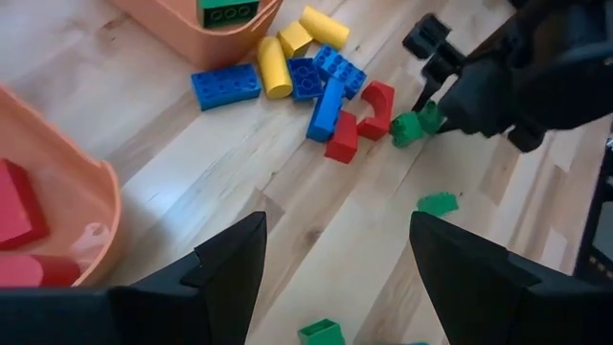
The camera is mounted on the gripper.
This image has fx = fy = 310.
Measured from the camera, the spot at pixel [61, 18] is 30.0 centimetres away.
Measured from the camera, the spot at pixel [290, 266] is 30.4 centimetres away.
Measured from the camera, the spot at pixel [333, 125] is 33.1 centimetres away.
